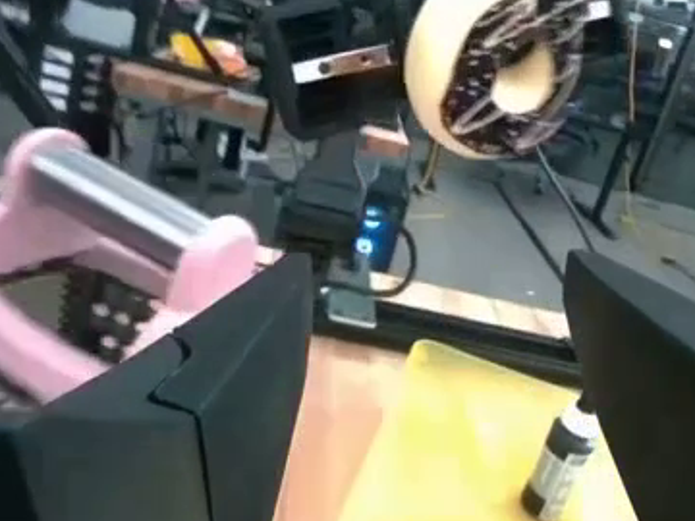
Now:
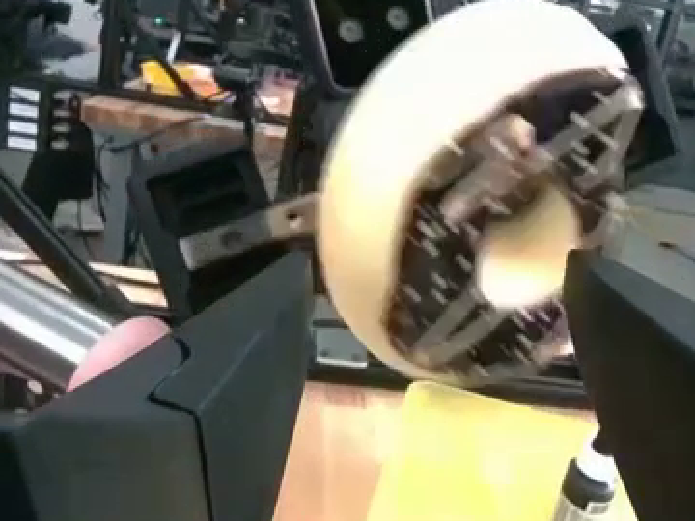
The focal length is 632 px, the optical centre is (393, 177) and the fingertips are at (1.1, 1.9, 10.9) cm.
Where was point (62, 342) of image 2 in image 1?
[171, 230]
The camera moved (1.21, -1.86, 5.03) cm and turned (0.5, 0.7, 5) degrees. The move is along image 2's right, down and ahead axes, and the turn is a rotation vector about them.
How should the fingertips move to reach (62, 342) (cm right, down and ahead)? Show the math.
Same point in image 1: (171, 230)
Lens distortion: small
Corrected for the turn = (171, 230) rotated by (-0.5, -0.7, -5) degrees = (168, 255)
Parallax in x = 168 − 62 = 106 px
Pixels from centre = 168 − 393 = -225 px
Depth = (focal length × move right − pixels from centre × move ahead) / parallax = (632 × 1.21 − (-225) × 5.03) / 106 = (764.72 − (-1131.75)) / 106 = 1896.47 / 106 = 17.9 cm
Right of the camera = (x − centre x) × depth / focal length = (62 − 393) × 17.9 / 632 = -9.4 cm
Down from the camera = (y − centre y) × depth / focal length = (342 − 177) × 17.9 / 632 = 4.7 cm
From the fingertips = (right, down, depth) − fingertips = (-9.4, 4.7, 17.9) − (1.1, 1.9, 10.9) = (-10.5, 2.8, 7.0) cm
Between the fingers? no
